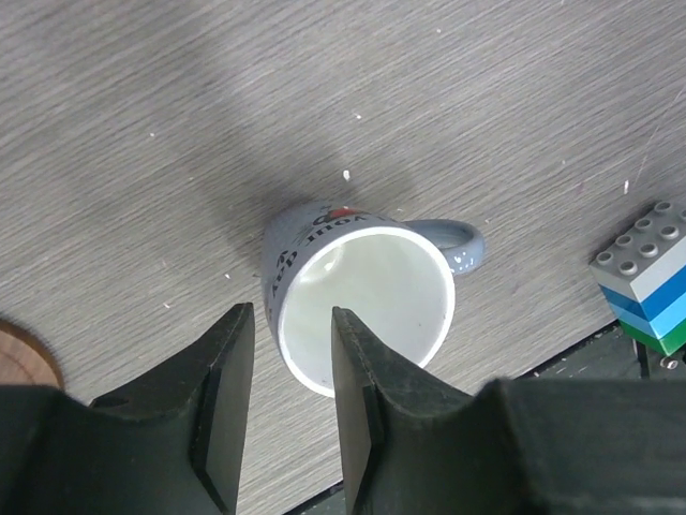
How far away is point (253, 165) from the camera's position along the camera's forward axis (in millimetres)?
222

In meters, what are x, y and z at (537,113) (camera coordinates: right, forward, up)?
(0.106, 0.265, 0.079)

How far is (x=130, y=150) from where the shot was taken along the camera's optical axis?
0.657 feet

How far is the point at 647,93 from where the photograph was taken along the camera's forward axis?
0.935 feet

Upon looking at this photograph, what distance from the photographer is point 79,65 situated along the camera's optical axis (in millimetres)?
183

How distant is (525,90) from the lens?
25.7 centimetres

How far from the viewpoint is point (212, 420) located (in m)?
0.073

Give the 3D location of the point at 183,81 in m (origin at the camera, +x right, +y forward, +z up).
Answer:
(-0.071, 0.198, 0.078)

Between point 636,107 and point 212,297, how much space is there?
0.875ft

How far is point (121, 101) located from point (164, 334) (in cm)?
11.7

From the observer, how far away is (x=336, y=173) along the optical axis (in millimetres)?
237

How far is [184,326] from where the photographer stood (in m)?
0.238

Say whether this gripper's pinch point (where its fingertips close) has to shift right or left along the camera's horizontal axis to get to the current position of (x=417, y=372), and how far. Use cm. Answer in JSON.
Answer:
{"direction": "right", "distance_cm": 3.2}

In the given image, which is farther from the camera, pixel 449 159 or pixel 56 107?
pixel 449 159

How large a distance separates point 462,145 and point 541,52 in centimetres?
6.2

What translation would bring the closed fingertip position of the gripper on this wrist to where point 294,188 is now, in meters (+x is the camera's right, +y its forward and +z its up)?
(-0.007, 0.084, 0.054)

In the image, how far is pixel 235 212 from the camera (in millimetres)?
227

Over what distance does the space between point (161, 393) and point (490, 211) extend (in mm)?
238

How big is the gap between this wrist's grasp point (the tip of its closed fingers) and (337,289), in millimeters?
79

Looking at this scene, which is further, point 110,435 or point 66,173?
point 66,173

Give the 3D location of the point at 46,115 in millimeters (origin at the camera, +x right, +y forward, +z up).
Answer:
(-126, 184, 60)

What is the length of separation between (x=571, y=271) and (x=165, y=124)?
26.4cm

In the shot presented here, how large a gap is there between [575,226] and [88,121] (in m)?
0.281

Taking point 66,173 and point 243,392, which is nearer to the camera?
point 243,392

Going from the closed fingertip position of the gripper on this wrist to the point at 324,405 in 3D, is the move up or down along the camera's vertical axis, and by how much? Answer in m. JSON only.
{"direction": "down", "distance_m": 0.073}

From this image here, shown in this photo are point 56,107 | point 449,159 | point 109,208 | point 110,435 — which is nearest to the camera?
point 110,435

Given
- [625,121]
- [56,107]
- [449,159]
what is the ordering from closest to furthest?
1. [56,107]
2. [449,159]
3. [625,121]
